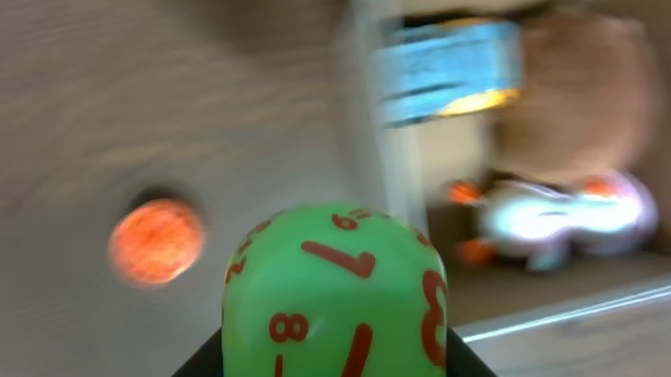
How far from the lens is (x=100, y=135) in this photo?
10.72 inches

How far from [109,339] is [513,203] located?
0.304 metres

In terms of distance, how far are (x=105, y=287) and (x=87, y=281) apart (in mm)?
13

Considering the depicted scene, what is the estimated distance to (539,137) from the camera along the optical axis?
24.3cm

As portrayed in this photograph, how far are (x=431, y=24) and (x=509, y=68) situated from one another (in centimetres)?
5.2

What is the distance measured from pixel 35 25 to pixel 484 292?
33.7 centimetres

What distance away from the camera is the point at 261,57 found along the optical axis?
281mm

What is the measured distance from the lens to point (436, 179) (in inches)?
12.12

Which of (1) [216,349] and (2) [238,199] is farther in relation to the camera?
(2) [238,199]

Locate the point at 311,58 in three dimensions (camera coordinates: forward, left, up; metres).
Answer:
(0.286, 0.017, 0.092)

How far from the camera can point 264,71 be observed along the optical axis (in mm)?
282

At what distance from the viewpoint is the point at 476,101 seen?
230mm

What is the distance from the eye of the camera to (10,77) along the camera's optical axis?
26.0cm

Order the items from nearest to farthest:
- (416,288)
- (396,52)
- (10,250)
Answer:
(416,288) → (396,52) → (10,250)

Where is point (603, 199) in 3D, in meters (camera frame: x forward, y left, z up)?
(0.263, -0.174, -0.007)

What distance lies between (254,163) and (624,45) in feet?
0.778

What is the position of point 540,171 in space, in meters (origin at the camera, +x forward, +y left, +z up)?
(0.251, -0.127, 0.011)

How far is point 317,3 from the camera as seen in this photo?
0.924ft

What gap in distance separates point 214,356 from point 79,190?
0.258 m

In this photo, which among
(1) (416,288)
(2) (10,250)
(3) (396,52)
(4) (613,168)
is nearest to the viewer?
(1) (416,288)

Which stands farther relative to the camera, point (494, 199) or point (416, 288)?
point (494, 199)

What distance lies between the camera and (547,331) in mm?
340

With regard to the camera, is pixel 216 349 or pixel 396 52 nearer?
pixel 216 349
